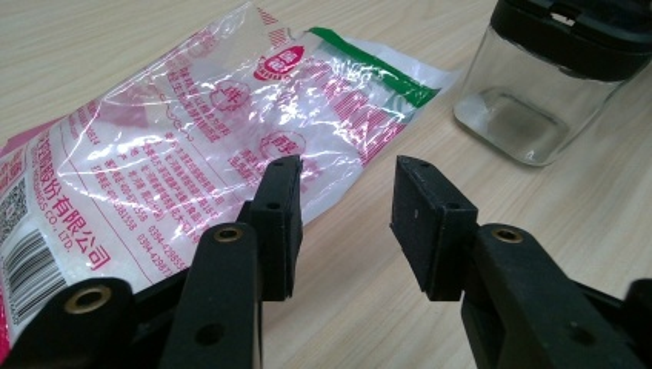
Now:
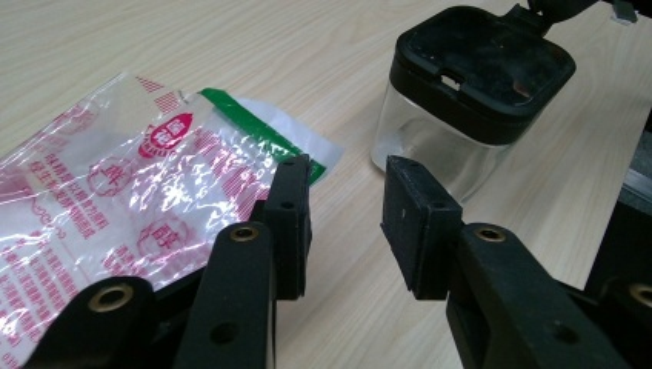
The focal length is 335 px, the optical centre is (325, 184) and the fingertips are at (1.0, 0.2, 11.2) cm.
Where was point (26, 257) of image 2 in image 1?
[162, 153]
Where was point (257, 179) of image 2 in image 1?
[368, 102]
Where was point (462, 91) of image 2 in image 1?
[578, 22]
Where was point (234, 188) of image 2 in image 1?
[346, 109]
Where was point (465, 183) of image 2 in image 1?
[553, 140]
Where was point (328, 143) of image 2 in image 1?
[438, 71]
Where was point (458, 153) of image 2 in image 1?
[550, 106]
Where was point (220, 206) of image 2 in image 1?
[333, 124]
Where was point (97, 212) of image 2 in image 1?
[219, 123]
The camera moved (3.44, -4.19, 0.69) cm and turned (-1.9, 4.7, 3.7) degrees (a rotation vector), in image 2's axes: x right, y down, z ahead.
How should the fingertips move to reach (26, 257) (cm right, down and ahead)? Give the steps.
Match in image 1: (162, 153)
Lens distortion: small
With the camera's turn undone = (162, 153) rotated by (1.9, -4.7, -3.7) degrees = (124, 152)
Shift in y = 152 - 257 = -105 px
Pixels from centre = 152 - 184 = -32 px
Depth = (focal length * move down - pixels from centre * move ahead) / shift = (335 * (-4.19) - (-32) * 0.69) / (-105) = (-1403.65 - (-22.08)) / (-105) = -1381.57 / (-105) = 13.2 cm
Right of the camera = (x - centre x) * depth / focal length = (26 - 325) * 13.2 / 335 = -11.8 cm
Down from the camera = (y - centre y) * depth / focal length = (257 - 184) * 13.2 / 335 = 2.9 cm
From the fingertips = (right, down, depth) - fingertips = (-11.8, 2.9, 13.2) - (1.0, 0.2, 11.2) = (-12.8, 2.7, 2.0) cm
Between the fingers? no
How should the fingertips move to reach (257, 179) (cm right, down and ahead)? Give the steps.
Match in image 1: (368, 102)
Lens distortion: small
With the camera's turn undone = (368, 102) rotated by (1.9, -4.7, -3.7) degrees = (335, 89)
Shift in y = 89 - 179 = -90 px
Pixels from centre = 89 - 184 = -95 px
Depth = (focal length * move down - pixels from centre * move ahead) / shift = (335 * (-4.19) - (-95) * 0.69) / (-90) = (-1403.65 - (-65.55)) / (-90) = -1338.1 / (-90) = 14.9 cm
Right of the camera = (x - centre x) * depth / focal length = (257 - 325) * 14.9 / 335 = -3.0 cm
Down from the camera = (y - centre y) * depth / focal length = (179 - 184) * 14.9 / 335 = -0.2 cm
From the fingertips = (right, down, depth) - fingertips = (-3.0, -0.2, 14.9) - (1.0, 0.2, 11.2) = (-4.0, -0.4, 3.7) cm
Between the fingers? no
